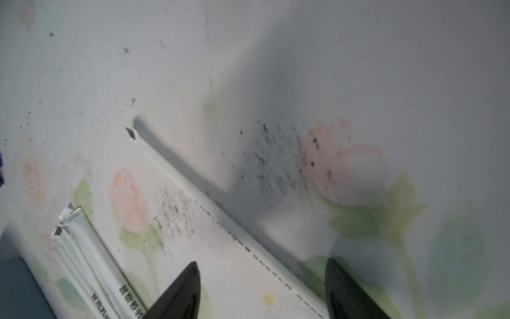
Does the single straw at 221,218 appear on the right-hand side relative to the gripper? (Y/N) N.
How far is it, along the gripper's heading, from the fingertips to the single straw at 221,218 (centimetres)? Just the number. 2.7
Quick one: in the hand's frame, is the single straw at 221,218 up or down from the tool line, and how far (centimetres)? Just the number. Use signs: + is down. -0.7
